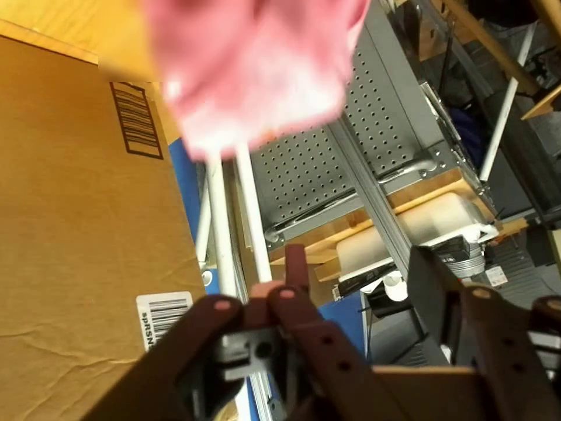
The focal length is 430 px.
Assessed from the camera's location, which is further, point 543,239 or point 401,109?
point 543,239

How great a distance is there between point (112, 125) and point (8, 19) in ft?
0.318

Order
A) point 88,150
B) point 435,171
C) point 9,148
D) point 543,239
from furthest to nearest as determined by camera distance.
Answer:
point 543,239 > point 435,171 > point 88,150 > point 9,148

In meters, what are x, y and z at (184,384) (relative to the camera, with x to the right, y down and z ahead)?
(-0.020, 0.037, 0.090)

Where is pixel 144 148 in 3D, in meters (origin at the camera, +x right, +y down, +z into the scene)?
(-0.118, -0.053, 0.370)

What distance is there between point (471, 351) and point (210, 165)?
0.865m

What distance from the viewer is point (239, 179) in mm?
1082

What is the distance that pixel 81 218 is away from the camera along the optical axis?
11.74 inches

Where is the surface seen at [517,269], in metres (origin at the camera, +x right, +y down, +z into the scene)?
(1.809, 0.454, 3.265)

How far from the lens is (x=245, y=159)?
1.055 metres

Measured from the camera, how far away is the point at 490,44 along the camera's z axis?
1274 millimetres

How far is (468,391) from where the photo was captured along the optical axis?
8.9cm

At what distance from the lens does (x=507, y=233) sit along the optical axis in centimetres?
290.5

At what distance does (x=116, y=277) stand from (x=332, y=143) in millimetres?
722

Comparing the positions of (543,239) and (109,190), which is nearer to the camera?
(109,190)

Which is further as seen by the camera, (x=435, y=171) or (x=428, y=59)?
(x=428, y=59)

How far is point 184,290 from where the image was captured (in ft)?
1.125

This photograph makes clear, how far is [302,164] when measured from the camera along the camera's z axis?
1.084m

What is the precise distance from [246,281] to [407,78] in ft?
2.245

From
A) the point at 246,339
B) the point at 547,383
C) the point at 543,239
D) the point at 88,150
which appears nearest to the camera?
the point at 547,383

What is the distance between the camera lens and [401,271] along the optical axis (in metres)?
0.905

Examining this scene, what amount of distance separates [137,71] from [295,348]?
35.9cm

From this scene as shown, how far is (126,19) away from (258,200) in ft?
2.770
